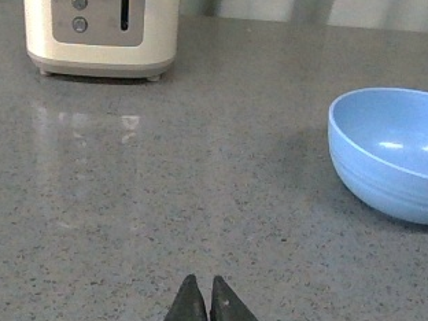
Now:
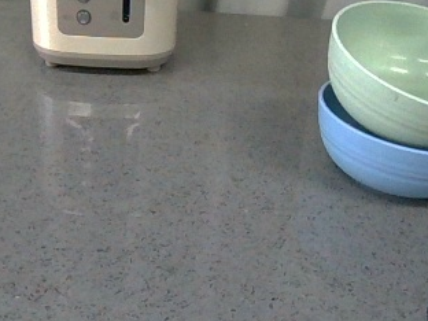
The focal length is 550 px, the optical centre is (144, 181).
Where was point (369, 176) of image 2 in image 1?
[382, 201]
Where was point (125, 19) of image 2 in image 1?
[123, 27]
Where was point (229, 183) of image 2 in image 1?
[233, 206]
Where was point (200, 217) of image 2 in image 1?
[202, 245]
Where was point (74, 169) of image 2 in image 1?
[68, 189]
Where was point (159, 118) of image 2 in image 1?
[159, 132]
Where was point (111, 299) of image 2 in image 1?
out of view
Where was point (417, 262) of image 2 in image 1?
out of view
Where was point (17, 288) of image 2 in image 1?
out of view
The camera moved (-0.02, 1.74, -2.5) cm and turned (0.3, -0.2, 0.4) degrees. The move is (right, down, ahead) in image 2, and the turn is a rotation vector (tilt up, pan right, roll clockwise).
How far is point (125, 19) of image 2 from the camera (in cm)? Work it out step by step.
In image 1: (123, 27)
Lens distortion: small
Without the rotation = (123, 27) rotated by (-0.3, 0.2, -0.4) degrees = (124, 30)
Disparity in y = 30 − 19 = 11 px
Pixels from centre = 30 − 181 = -151 px
Depth = (focal length × move down − pixels from centre × move ahead) / disparity = (550 × 1.74 − (-151) × (-2.5)) / 11 = (957 − 377.5) / 11 = 579.5 / 11 = 52.7 cm
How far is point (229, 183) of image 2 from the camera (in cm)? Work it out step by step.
In image 1: (233, 206)
Lens distortion: small
Without the rotation = (233, 206) rotated by (-0.3, 0.2, -0.4) degrees = (235, 208)
Disparity in y = 208 − 183 = 25 px
Pixels from centre = 208 − 181 = 27 px
Depth = (focal length × move down − pixels from centre × move ahead) / disparity = (550 × 1.74 − 27 × (-2.5)) / 25 = (957 − (-67.5)) / 25 = 1024.5 / 25 = 41.0 cm
